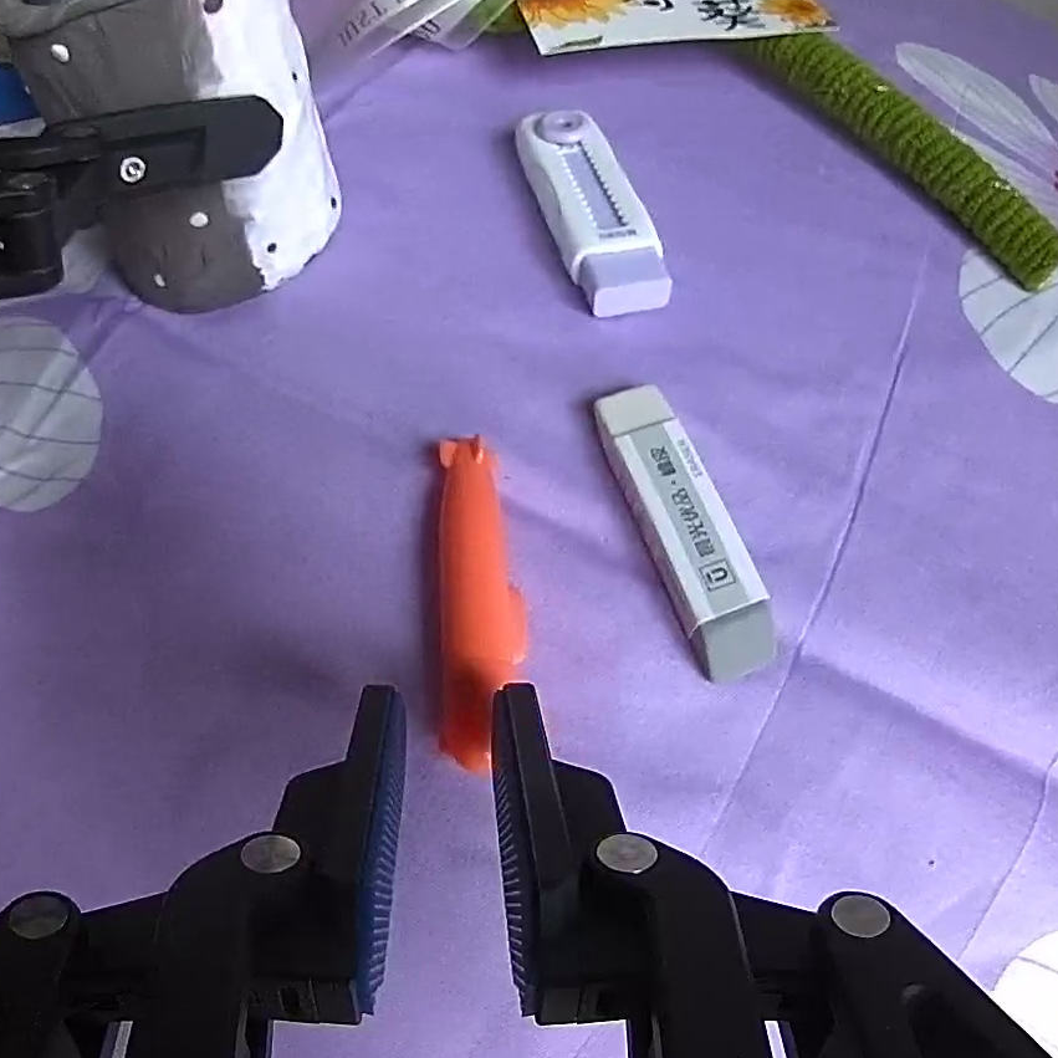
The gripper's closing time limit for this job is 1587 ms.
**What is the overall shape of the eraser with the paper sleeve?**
A long rectangular bar

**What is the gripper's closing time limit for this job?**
1587 ms

**Measure the width of the orange pen at pixel (473, 567) from the image.**
17mm

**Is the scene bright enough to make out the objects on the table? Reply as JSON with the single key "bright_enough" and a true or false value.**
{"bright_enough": true}

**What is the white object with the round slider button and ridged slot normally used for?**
Rubbing out pencil marks

